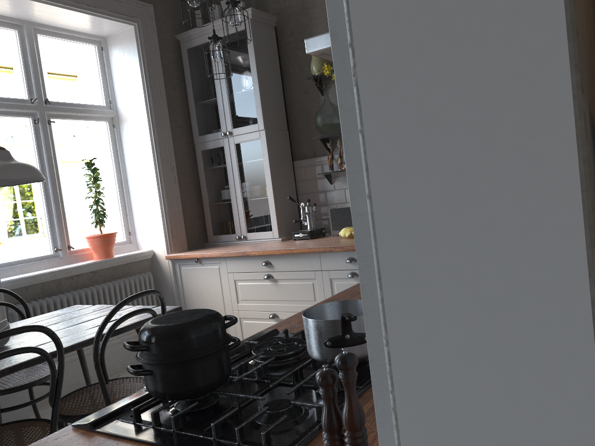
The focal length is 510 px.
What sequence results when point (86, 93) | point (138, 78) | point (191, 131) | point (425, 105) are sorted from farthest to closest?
point (86, 93), point (191, 131), point (138, 78), point (425, 105)

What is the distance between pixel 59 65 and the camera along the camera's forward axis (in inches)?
311

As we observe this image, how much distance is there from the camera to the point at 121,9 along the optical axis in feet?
13.5

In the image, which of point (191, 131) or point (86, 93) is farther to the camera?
point (86, 93)

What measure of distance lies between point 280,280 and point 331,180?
1.05m

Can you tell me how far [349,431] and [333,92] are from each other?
3831 mm

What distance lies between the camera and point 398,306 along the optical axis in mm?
457

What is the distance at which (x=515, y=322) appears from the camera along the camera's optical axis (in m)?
0.41

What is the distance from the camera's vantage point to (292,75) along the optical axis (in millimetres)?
4497

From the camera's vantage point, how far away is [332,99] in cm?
432

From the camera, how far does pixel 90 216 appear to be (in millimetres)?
8173

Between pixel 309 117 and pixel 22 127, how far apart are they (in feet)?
16.7

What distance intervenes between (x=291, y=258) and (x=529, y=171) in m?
3.33

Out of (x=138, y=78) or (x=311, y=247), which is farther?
(x=138, y=78)

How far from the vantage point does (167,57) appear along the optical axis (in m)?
4.52

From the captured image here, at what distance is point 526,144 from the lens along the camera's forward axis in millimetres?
386

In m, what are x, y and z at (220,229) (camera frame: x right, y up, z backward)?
(-0.89, -0.06, -4.62)

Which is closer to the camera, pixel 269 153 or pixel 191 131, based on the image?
pixel 269 153

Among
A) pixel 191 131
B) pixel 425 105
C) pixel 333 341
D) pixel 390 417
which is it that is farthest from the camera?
pixel 191 131

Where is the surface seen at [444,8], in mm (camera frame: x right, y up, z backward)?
(98, 169, -404)

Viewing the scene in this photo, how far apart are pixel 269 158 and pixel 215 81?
0.87 metres

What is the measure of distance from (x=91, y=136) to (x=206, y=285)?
532 cm

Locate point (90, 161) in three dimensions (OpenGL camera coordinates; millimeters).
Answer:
(-1825, 489, -4106)
